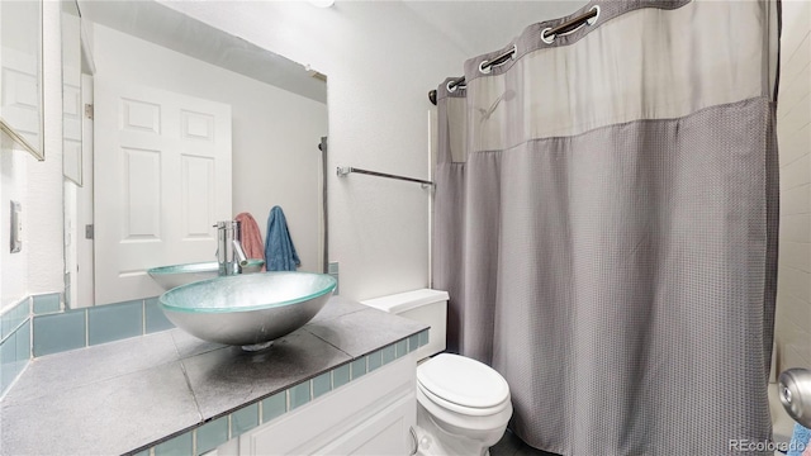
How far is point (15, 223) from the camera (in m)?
0.612
